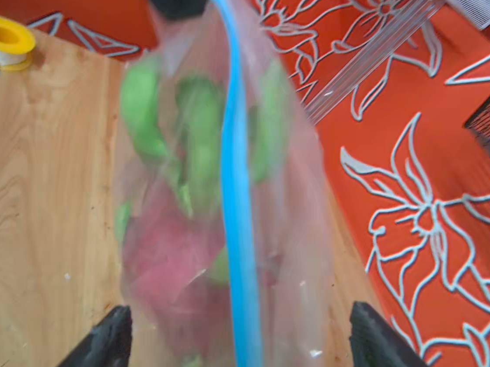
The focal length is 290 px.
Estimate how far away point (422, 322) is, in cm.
49.3
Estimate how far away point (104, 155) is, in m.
0.361
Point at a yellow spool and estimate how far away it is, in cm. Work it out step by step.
Position in the image: (4, 41)
Opposite edges: (2, 70), (4, 18)
Apparent span = sqrt((4 - 2)^2 + (70 - 18)^2) = 52 px
Actual span: about 6.1 cm
Depth = focal length * actual span / apparent span = 290 * 6.1 / 52 = 34.0 cm
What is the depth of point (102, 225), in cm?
31.3
